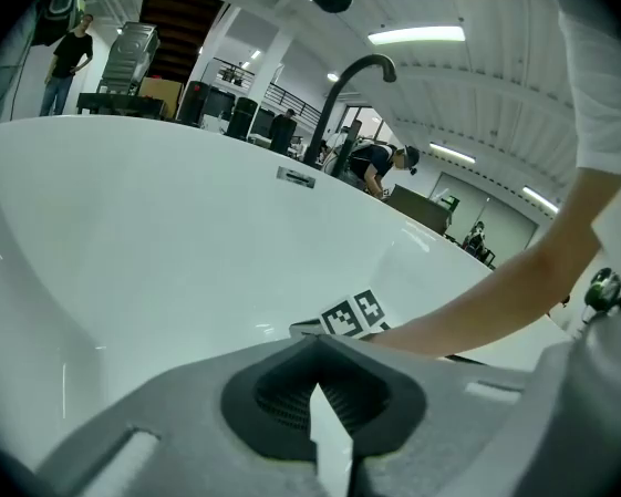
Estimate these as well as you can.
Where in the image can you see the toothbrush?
I don't see any toothbrush in this image.
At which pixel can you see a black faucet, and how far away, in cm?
(328, 107), 40.0 centimetres
